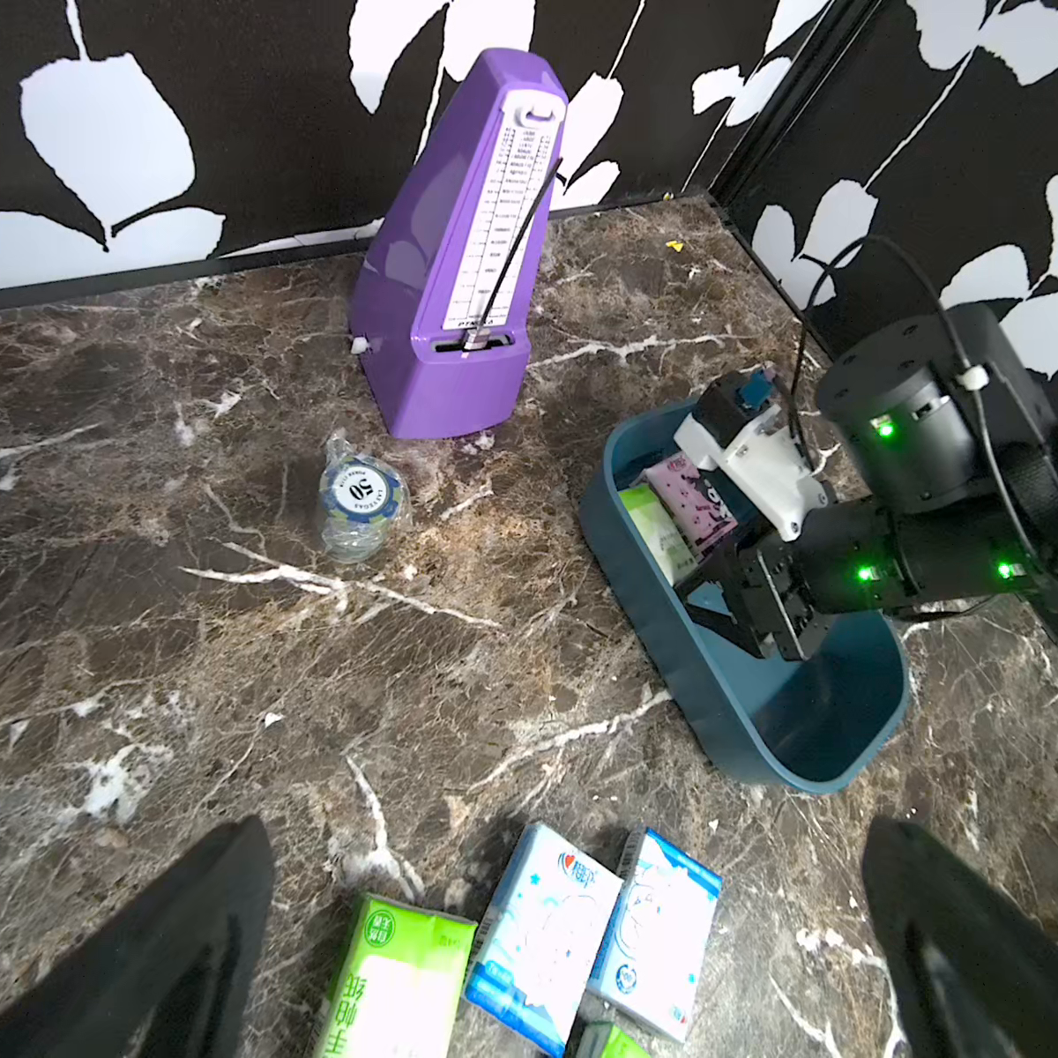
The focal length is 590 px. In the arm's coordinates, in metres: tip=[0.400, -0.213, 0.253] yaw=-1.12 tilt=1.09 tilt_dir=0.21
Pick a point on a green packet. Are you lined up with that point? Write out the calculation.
Green packet: at (408, 953)
Where the gripper would land, going straight down: (377, 892)
Gap right in the image ≈ 0.016 m
Gap up in the image ≈ -0.021 m
Image right, in the arm's axes = (cos(yaw), sin(yaw)) = (cos(-1.12), sin(-1.12)) = (0.436, -0.900)
Image up, in the arm's axes = (-sin(yaw), cos(yaw)) = (0.900, 0.436)
Move = gap right × image right + gap up × image up = 0.016 × (0.436, -0.900) + (-0.021) × (0.900, 0.436) = (-0.012, -0.024) m
New position = tip + move = (0.400, -0.213) + (-0.012, -0.024) = (0.388, -0.237) m
Length of the move = √((-0.012)² + (-0.024)²) = 0.027 m
Lined up (within 0.02 m)? 0.027 ≥ 0.02, so no
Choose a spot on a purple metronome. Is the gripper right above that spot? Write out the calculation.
Purple metronome: at (443, 292)
Where the gripper would land, going straight down: (377, 892)
Gap right in the image ≈ -0.023 m, ignoring height (the point only appears right of the landing spot because of the viewpoint)
Gap up in the image ≈ 0.268 m
Image right, in the arm's axes = (cos(yaw), sin(yaw)) = (cos(-1.12), sin(-1.12)) = (0.436, -0.900)
Image up, in the arm's axes = (-sin(yaw), cos(yaw)) = (0.900, 0.436)
Move = gap right × image right + gap up × image up = -0.023 × (0.436, -0.900) + 0.268 × (0.900, 0.436) = (0.231, 0.138) m
New position = tip + move = (0.400, -0.213) + (0.231, 0.138) = (0.631, -0.075) m
Length of the move = √(0.231² + 0.138²) = 0.269 m
Lined up (within 0.02 m)? 0.269 ≥ 0.02, so no
